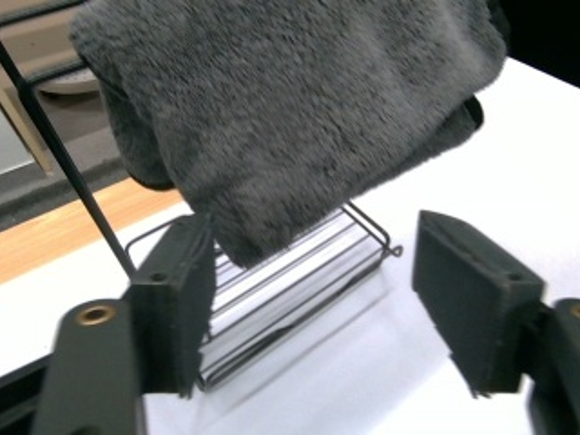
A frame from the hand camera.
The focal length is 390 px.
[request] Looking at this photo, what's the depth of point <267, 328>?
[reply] It's about 34.1 centimetres away.
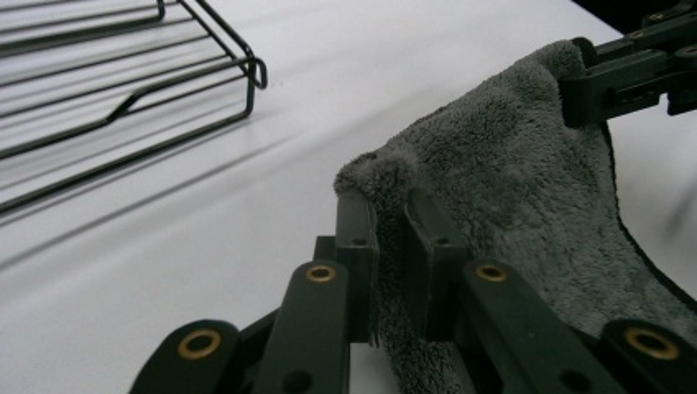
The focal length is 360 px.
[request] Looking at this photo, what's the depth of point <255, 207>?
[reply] It's about 18.6 centimetres away.
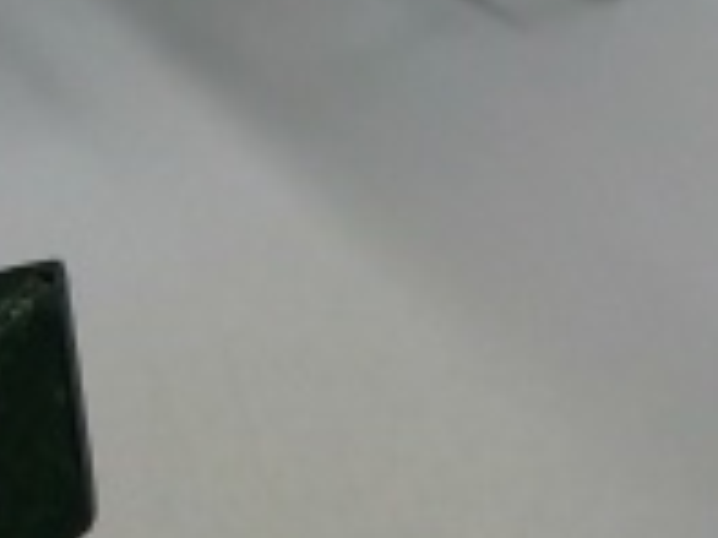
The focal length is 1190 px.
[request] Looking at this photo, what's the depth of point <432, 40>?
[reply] It's about 32.8 centimetres away.
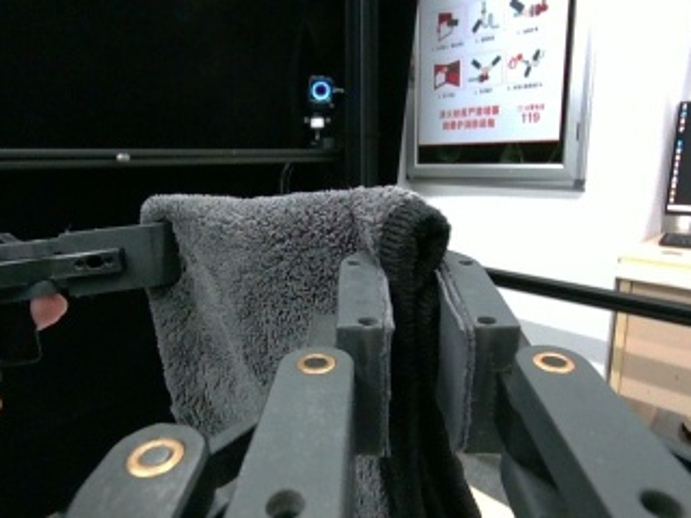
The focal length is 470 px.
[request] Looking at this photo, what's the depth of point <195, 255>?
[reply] It's about 17.7 centimetres away.
